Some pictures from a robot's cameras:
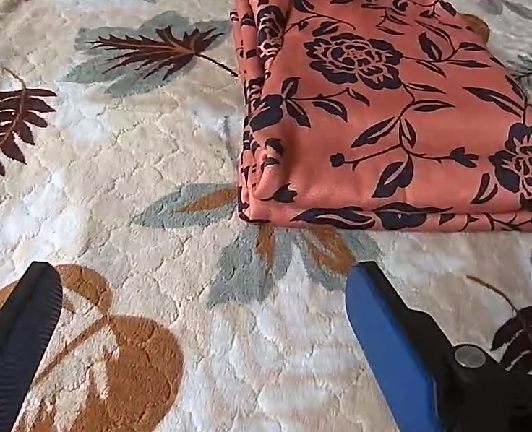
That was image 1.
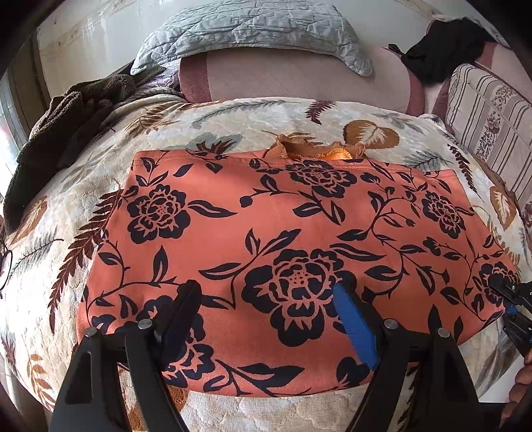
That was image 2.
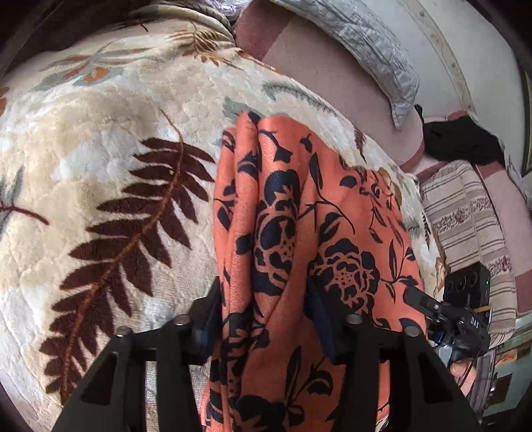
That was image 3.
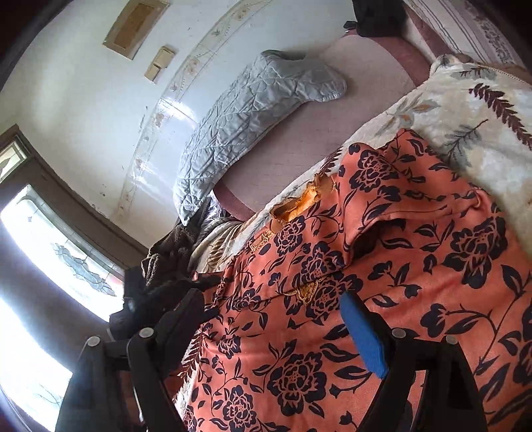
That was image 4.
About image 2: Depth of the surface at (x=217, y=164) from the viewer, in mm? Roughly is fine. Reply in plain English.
The distance from the camera to the surface at (x=217, y=164) is 210 millimetres.
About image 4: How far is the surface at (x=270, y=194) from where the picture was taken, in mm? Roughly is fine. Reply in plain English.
The camera is separated from the surface at (x=270, y=194) by 602 millimetres.
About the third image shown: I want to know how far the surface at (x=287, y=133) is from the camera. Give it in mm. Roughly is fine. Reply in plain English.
From the lens, the surface at (x=287, y=133) is about 114 millimetres away.
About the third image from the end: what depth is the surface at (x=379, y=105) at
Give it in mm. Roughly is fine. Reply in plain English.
Looking through the camera, the surface at (x=379, y=105) is about 472 millimetres away.
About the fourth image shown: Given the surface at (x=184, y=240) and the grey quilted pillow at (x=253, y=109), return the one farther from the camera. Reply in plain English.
Looking at the surface at (x=184, y=240) and the grey quilted pillow at (x=253, y=109), the one further back is the surface at (x=184, y=240).
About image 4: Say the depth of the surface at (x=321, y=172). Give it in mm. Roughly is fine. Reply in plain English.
The camera sees the surface at (x=321, y=172) at a depth of 418 millimetres.
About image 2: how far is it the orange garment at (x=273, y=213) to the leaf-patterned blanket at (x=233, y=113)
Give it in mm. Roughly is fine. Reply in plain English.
The direct distance between the orange garment at (x=273, y=213) and the leaf-patterned blanket at (x=233, y=113) works out to 315 millimetres.
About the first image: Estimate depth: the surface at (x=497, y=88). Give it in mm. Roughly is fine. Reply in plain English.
The camera depth at the surface at (x=497, y=88) is 306 millimetres.
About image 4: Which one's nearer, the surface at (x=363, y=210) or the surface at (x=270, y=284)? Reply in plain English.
Comparing how far the surface at (x=363, y=210) and the surface at (x=270, y=284) are from the camera, the nearer is the surface at (x=363, y=210).
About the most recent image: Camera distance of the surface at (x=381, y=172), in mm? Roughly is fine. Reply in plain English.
The z-distance from the camera to the surface at (x=381, y=172) is 198 millimetres.
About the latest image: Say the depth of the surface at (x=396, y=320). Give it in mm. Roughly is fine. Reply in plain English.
The surface at (x=396, y=320) has a depth from the camera of 134 millimetres.
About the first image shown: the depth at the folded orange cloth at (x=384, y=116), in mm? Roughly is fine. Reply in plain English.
In camera coordinates, the folded orange cloth at (x=384, y=116) has a depth of 279 millimetres.
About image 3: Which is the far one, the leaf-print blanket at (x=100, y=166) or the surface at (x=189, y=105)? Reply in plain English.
When the leaf-print blanket at (x=100, y=166) and the surface at (x=189, y=105) are compared by camera distance, the farther is the surface at (x=189, y=105).
